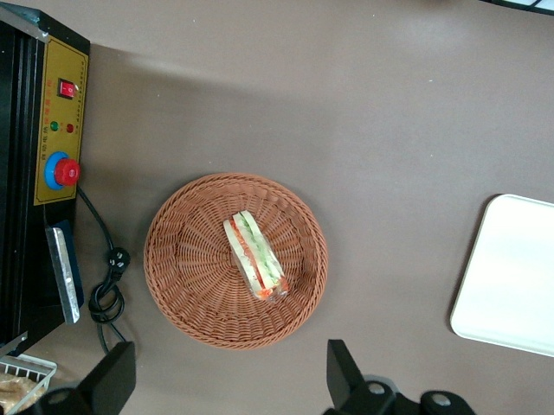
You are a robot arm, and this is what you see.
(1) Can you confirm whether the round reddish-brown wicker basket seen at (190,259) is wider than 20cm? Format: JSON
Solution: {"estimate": true}
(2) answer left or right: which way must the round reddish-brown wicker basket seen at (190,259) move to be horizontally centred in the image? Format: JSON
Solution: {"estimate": "right"}
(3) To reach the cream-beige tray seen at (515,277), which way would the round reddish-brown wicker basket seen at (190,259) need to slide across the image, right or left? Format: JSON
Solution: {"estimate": "right"}
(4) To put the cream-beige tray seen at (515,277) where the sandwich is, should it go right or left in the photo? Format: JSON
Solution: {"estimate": "left"}
